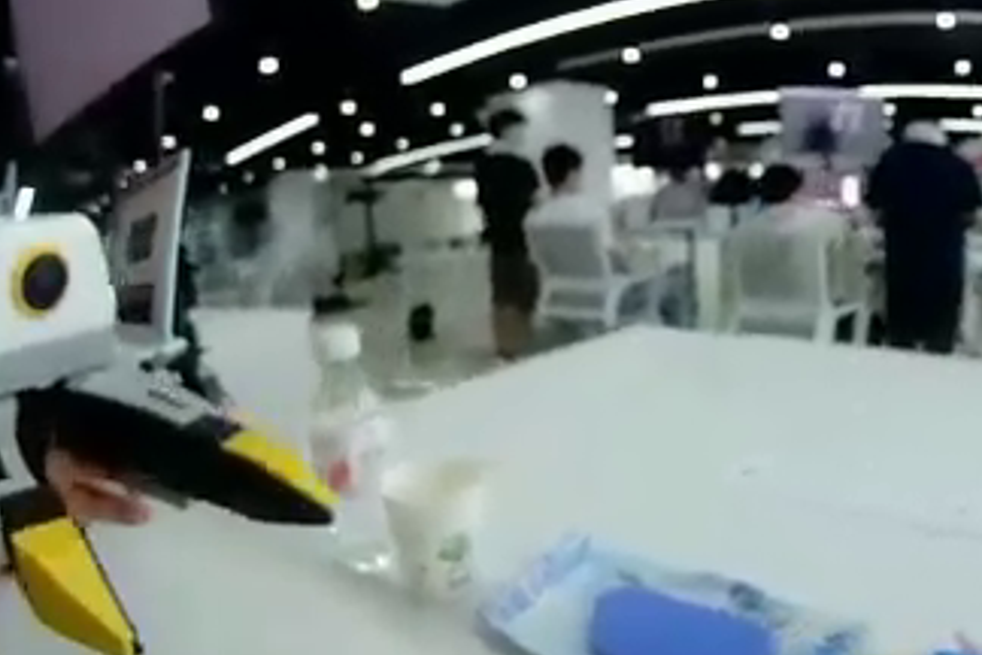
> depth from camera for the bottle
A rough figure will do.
around 418 millimeters
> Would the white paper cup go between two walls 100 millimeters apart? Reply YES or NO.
YES
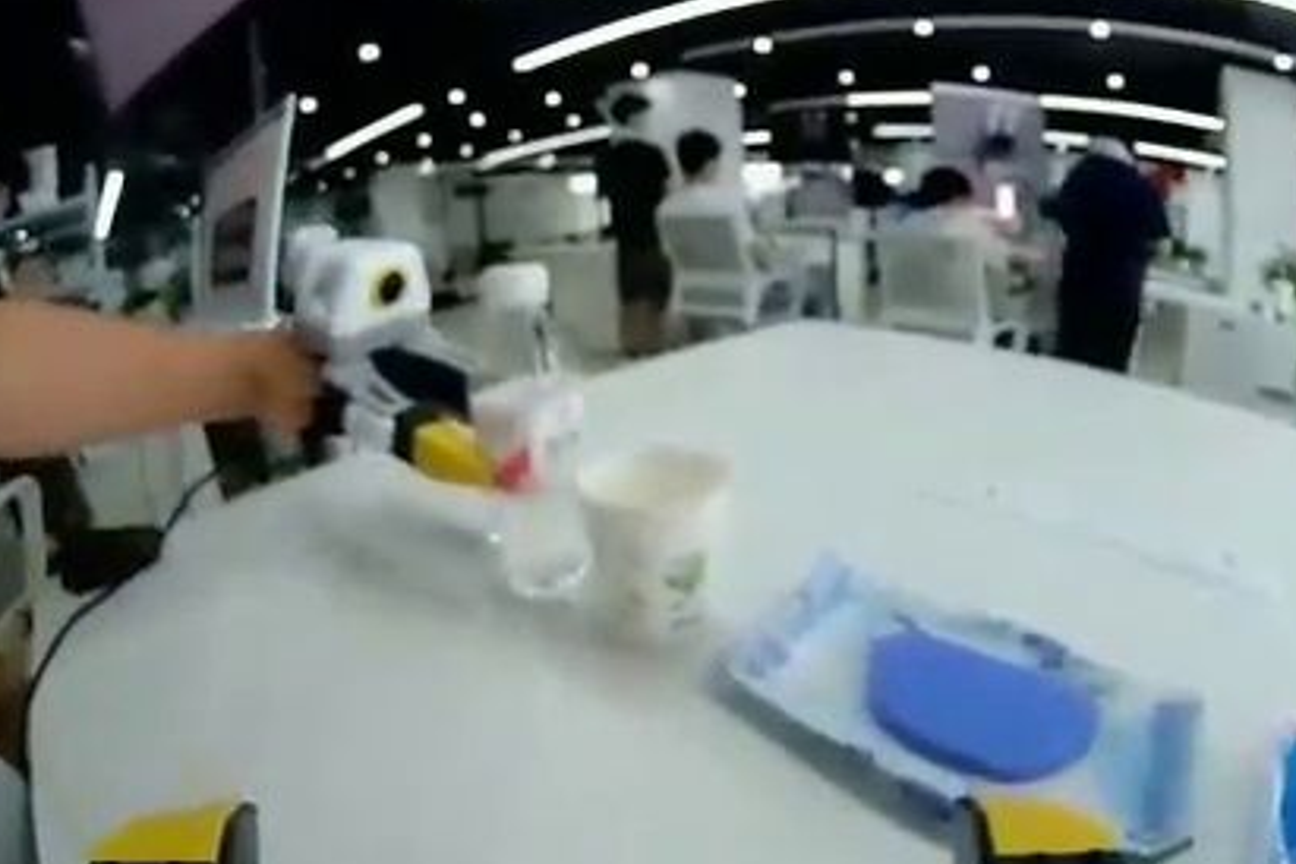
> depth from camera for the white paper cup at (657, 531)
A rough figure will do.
around 282 millimeters
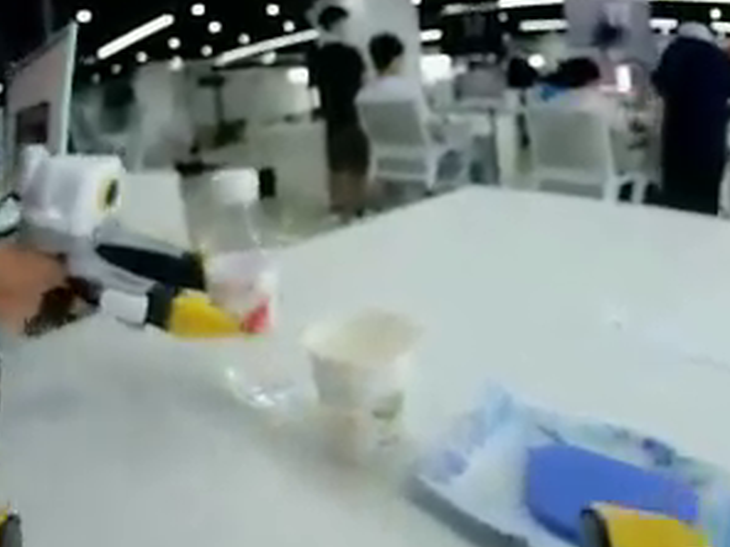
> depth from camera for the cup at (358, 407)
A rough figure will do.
around 299 millimeters
